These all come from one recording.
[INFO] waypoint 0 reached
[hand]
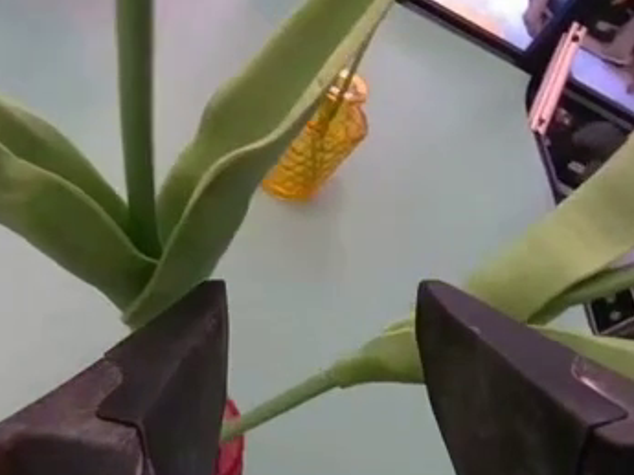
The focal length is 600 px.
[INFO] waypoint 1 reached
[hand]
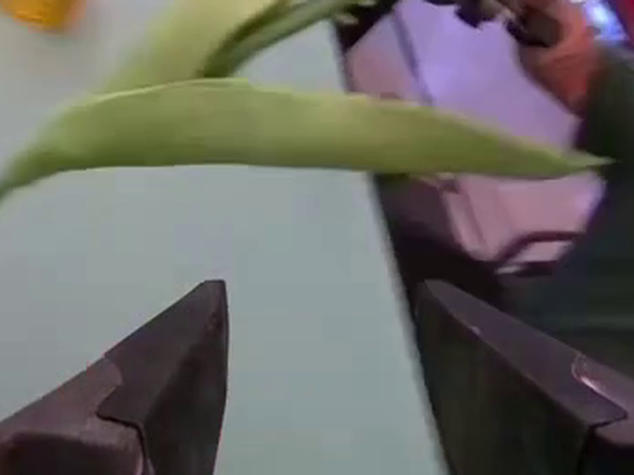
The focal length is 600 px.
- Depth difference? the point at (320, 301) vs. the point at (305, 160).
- Approx. 0.336 m
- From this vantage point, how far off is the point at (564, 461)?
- Approx. 0.066 m
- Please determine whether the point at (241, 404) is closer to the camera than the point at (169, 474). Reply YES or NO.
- NO
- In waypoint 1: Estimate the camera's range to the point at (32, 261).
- Approx. 0.305 m
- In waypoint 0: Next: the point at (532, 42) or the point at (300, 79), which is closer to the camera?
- The point at (300, 79)
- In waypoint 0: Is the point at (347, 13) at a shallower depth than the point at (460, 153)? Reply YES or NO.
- YES
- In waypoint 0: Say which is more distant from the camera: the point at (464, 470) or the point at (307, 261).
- The point at (307, 261)
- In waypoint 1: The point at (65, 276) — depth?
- Approx. 0.314 m
